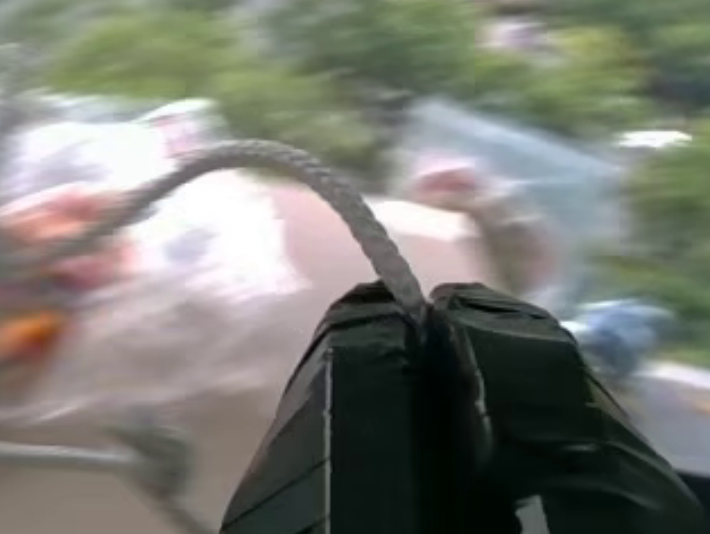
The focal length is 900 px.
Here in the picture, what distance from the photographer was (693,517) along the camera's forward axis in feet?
0.217

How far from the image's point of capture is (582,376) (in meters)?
0.073

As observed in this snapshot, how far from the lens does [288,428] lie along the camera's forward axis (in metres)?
0.073

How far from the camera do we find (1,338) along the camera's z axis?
0.363 m

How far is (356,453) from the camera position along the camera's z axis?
0.220ft

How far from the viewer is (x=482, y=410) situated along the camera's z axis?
68 mm

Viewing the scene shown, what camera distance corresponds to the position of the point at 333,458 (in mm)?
66

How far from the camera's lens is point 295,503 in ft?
0.213

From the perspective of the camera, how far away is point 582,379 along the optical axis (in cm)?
7.3
